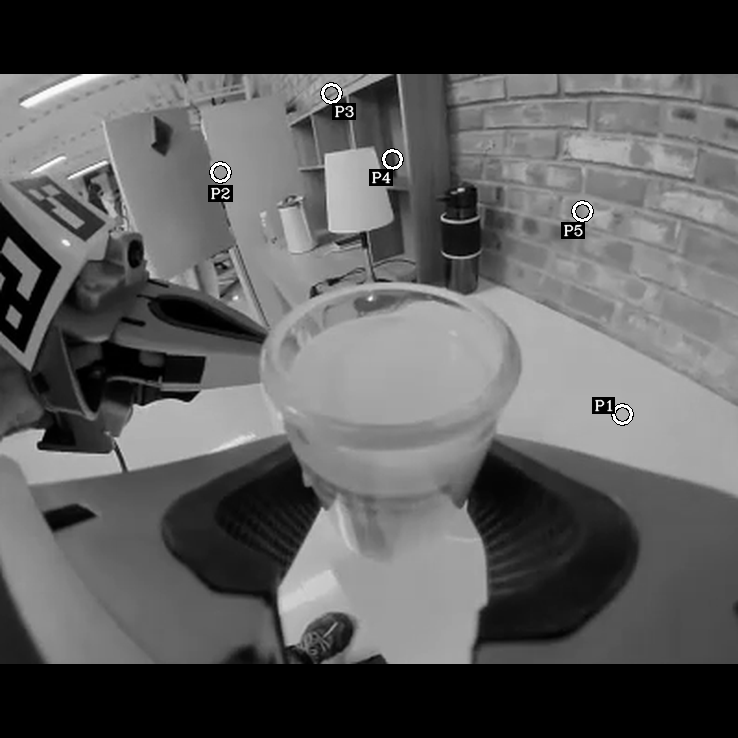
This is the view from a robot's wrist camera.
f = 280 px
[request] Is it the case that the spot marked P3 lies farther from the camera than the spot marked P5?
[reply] Yes
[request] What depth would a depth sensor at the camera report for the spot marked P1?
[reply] I'd say 337 millimetres.
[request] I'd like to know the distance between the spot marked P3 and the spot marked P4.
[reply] Somewhere around 551 millimetres.
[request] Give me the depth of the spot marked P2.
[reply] The camera is 1186 millimetres from the spot marked P2.
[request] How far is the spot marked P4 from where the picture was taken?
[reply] Roughly 706 millimetres from the viewpoint.
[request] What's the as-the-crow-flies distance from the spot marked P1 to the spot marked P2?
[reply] The distance is about 1845 millimetres.
